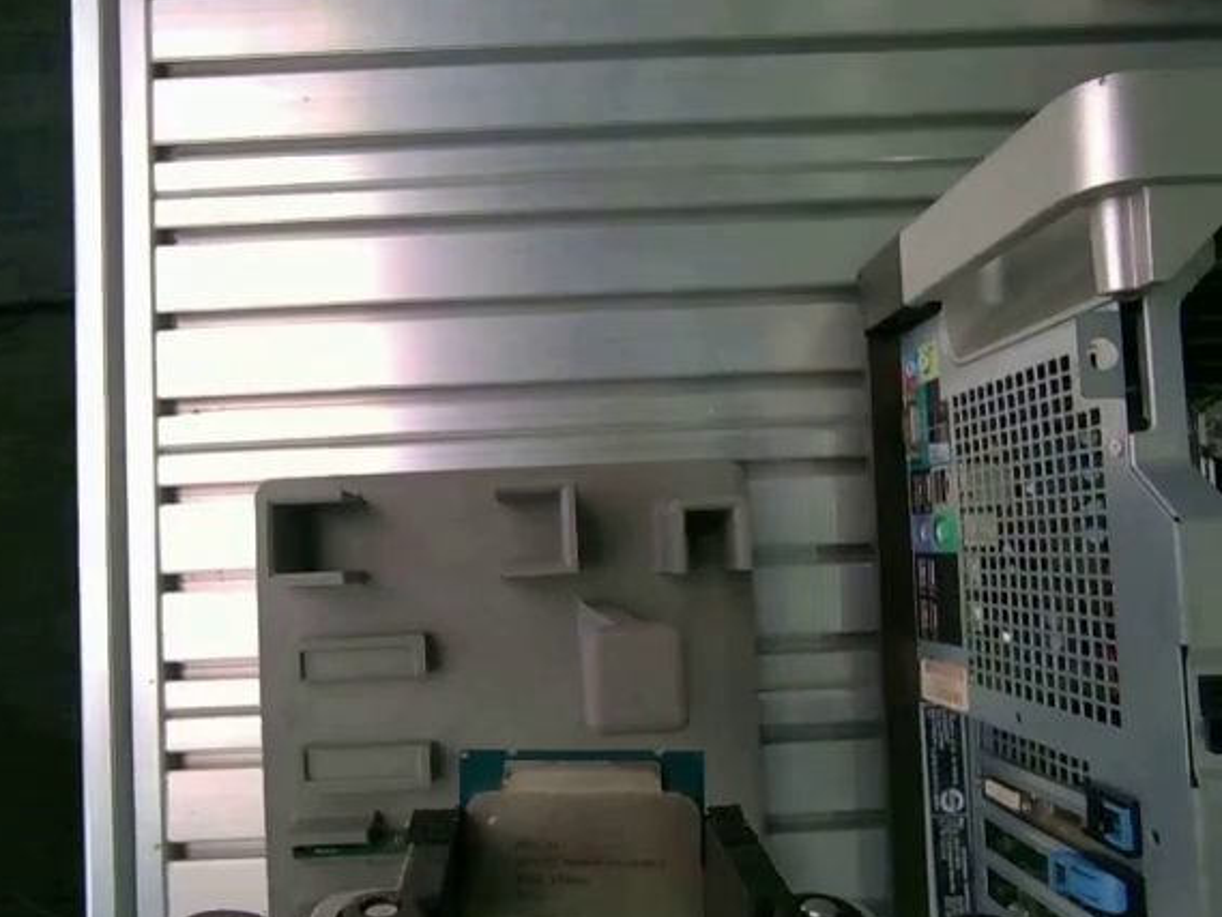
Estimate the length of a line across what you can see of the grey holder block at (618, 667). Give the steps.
Actual span: about 2.7 cm
Edges: (583, 670), (681, 662)
Span in pixels = sqrt((681 - 583)^2 + (670 - 662)^2) = 98 px
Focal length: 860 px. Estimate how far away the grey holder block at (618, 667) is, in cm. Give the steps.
Depth = focal length * actual span / span in pixels = 860 * 2.7 / 98 = 23.7 cm
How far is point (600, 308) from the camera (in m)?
0.39
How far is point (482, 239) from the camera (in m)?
0.39
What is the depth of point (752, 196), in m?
0.39
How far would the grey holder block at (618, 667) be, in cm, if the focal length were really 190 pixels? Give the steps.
Depth = focal length * actual span / span in pixels = 190 * 2.7 / 98 = 5.2 cm
